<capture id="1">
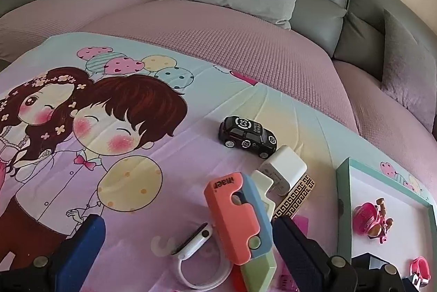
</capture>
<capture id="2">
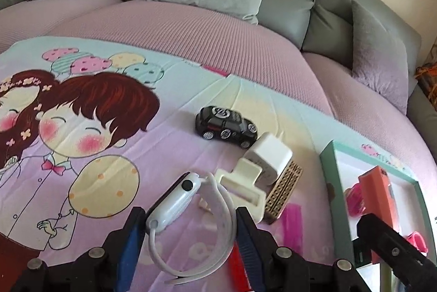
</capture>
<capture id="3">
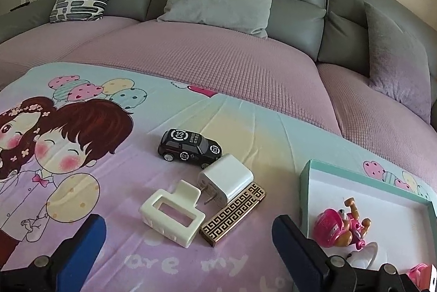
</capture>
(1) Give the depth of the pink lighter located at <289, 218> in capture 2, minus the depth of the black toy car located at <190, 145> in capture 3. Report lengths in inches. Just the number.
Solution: -1.9
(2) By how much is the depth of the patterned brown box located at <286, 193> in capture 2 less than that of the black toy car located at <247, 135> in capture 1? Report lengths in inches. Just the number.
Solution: 1.5
